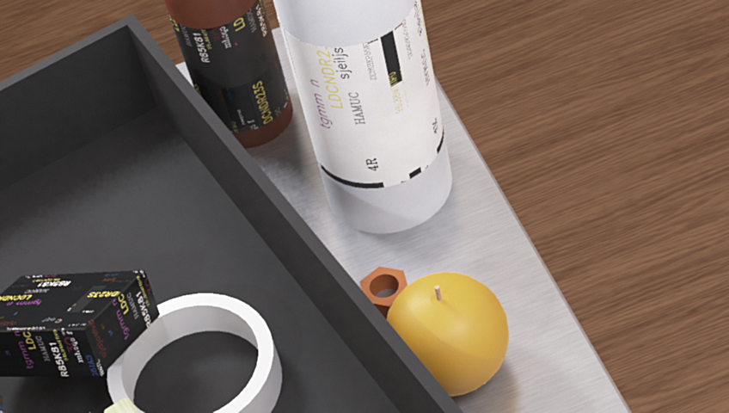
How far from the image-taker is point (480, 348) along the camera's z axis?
80.0cm

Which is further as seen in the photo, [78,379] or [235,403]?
[78,379]

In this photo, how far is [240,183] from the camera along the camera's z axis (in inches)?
35.55

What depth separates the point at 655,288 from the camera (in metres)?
1.958

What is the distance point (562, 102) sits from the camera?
2.193 metres

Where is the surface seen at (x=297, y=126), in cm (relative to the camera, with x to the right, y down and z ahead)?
(-4.2, -5.0, 99.0)

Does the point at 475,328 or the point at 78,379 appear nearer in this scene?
the point at 475,328

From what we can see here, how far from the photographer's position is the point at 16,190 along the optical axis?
989 millimetres

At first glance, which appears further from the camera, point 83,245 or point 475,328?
point 83,245

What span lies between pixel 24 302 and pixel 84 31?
1.652 metres

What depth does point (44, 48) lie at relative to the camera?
2.451 m

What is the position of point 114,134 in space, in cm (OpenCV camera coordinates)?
(-16.0, -4.6, 100.8)

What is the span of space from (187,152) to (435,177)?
0.172 metres

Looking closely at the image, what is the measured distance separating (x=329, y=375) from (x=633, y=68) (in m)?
1.443

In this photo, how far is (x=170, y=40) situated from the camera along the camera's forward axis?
2.414m

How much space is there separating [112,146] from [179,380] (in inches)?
7.72

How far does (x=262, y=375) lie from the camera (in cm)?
83.4

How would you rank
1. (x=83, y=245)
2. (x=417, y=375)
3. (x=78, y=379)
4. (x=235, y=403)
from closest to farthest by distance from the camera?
(x=417, y=375), (x=235, y=403), (x=78, y=379), (x=83, y=245)

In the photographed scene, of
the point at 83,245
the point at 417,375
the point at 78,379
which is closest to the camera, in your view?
the point at 417,375

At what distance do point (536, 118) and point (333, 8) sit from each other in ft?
4.645

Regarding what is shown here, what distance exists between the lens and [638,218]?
2.035m

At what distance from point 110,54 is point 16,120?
70 mm

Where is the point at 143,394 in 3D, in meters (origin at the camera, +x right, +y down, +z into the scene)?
(-0.122, 0.104, 0.869)
